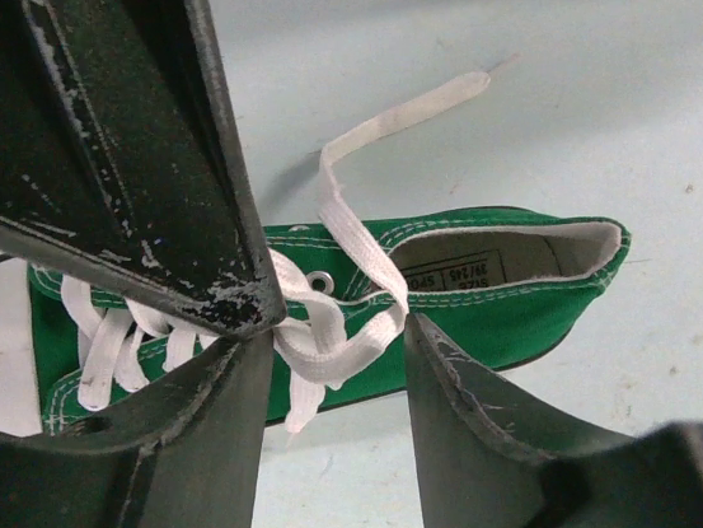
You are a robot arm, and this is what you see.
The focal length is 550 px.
How far is the surface at (x=146, y=43) from me, looking through this camera? Don't use digits.
Answer: eight centimetres
From where the camera stands, is the surface at (x=500, y=384) or the surface at (x=689, y=267) closer?
Answer: the surface at (x=500, y=384)
please estimate depth for the surface at (x=656, y=379)
Don't use digits.
Answer: twenty-three centimetres
Need the closer of the surface at (x=216, y=192) and the surface at (x=258, y=346) to the camera.
Answer: the surface at (x=216, y=192)
Camera-to-surface at (x=537, y=429) range? Don't use digits.
Answer: seven centimetres
